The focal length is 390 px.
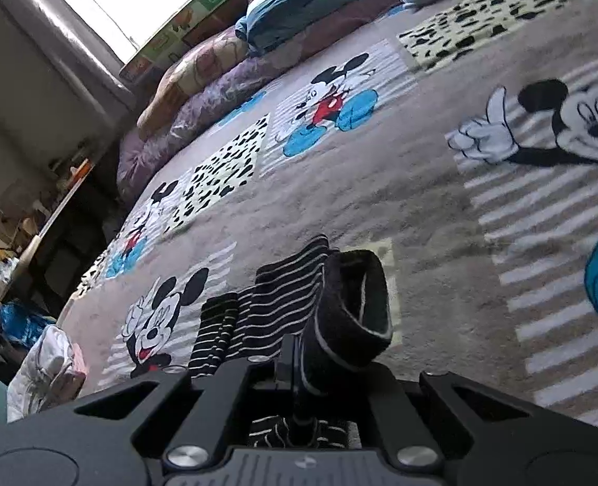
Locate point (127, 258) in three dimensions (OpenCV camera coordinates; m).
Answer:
(-0.420, 0.036, 0.894)

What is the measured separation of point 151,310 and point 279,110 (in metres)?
0.515

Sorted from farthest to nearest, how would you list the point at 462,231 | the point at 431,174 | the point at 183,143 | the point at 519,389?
1. the point at 183,143
2. the point at 431,174
3. the point at 462,231
4. the point at 519,389

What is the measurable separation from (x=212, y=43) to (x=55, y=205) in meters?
1.157

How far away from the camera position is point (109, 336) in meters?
0.654

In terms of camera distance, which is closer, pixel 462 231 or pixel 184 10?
pixel 462 231

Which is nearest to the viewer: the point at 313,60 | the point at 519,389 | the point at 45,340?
the point at 519,389

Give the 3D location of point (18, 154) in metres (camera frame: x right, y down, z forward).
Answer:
(-1.709, -0.546, 1.889)

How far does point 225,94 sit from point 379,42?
0.585 metres

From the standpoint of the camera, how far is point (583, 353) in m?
0.175

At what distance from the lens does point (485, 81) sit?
0.407m

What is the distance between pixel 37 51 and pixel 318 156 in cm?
180.8

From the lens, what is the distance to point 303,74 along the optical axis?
3.107ft

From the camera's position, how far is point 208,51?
123.4 cm

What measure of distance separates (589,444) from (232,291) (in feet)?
1.433

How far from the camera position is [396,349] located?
27.0 cm

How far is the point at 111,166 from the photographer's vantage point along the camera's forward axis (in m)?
1.863

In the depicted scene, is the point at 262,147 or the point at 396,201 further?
the point at 262,147

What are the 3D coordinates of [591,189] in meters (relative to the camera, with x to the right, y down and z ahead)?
(0.219, -0.041, 0.231)

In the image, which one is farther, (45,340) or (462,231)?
(45,340)

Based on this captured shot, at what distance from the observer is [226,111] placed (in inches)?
46.92

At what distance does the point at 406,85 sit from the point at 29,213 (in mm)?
2032

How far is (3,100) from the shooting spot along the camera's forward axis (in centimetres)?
163.7
